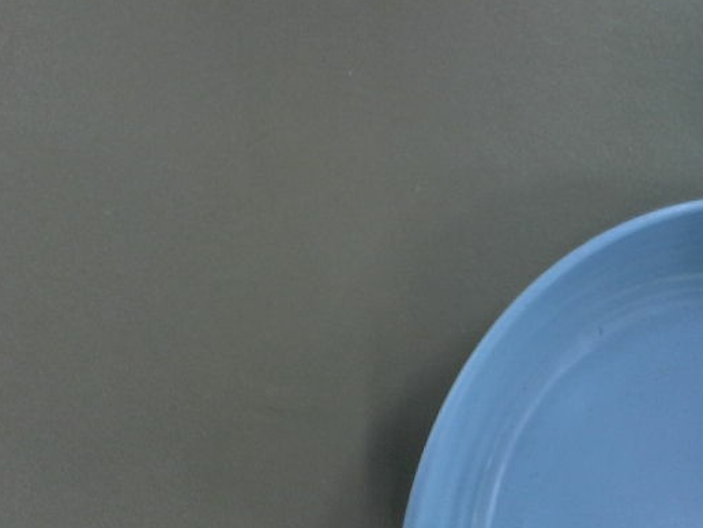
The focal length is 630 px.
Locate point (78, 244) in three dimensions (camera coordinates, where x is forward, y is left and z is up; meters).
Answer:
(0.171, 0.073, 0.005)

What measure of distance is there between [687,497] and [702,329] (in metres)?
0.046

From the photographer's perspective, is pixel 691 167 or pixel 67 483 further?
pixel 691 167

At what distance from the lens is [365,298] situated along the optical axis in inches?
6.98

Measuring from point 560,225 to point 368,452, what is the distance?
0.086 m

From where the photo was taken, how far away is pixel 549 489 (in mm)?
169

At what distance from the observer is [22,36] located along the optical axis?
17.7 centimetres

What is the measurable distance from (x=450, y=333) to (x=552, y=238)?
1.66 inches

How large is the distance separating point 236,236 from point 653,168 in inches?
5.03

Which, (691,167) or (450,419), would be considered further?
(691,167)

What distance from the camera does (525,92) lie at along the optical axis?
0.628 ft

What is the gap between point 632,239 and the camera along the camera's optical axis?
0.554ft

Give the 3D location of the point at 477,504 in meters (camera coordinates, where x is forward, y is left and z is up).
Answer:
(0.165, -0.033, -0.062)

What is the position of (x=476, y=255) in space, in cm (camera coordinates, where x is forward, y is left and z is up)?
(18.3, -3.6, 0.2)

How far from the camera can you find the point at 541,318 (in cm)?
16.9

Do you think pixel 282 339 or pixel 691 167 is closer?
pixel 282 339

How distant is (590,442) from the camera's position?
0.565 ft

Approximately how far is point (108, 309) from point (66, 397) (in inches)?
0.97

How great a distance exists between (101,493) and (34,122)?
10.0 centimetres

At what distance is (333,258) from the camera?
0.583ft

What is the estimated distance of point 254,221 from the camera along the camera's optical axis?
177mm
